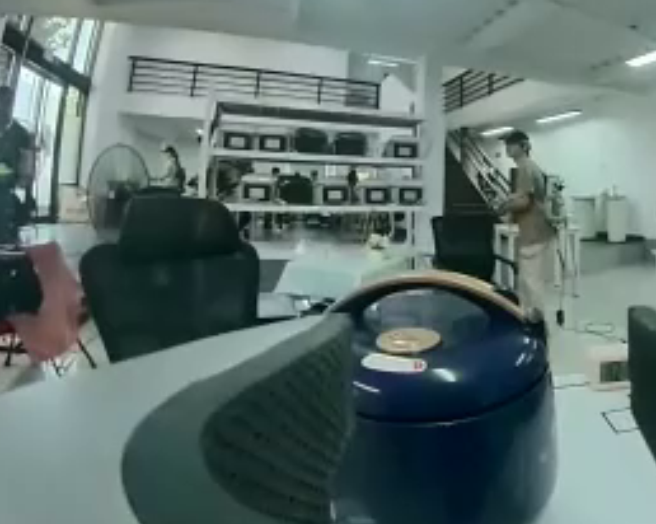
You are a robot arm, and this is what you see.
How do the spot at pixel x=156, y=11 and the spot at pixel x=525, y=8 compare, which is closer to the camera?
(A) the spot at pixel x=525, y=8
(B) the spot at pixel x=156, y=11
A
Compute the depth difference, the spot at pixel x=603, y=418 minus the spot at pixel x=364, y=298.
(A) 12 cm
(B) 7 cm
A
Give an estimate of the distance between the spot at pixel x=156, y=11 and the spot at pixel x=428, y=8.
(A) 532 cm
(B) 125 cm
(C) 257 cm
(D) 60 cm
C
